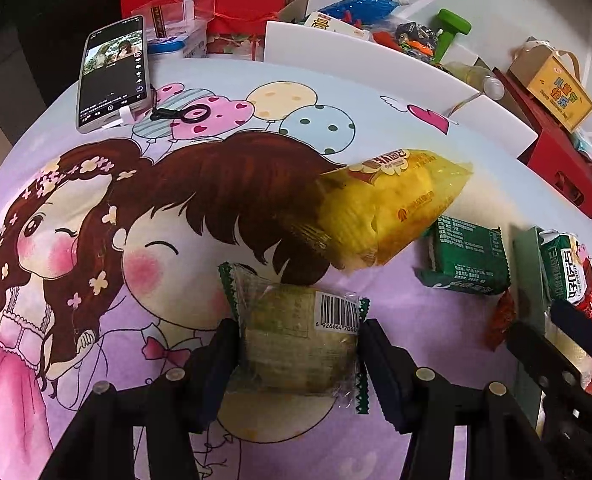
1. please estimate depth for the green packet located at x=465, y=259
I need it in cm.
I'd say 13.5 cm.
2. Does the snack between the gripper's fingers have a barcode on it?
Yes, there is a barcode on its wrapper.
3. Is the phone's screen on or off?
It's on.
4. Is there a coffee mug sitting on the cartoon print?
No, there isn't.
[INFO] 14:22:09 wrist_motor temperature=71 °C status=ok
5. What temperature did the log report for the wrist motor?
71 °C
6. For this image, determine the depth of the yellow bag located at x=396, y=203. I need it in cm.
It's about 11.8 cm away.
